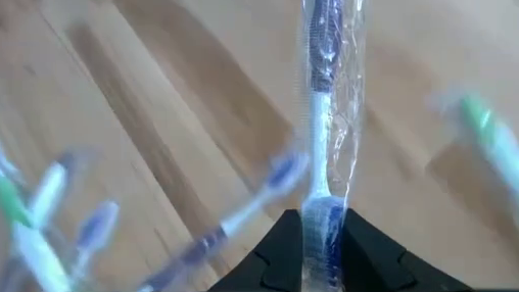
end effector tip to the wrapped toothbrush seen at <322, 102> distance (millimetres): 39
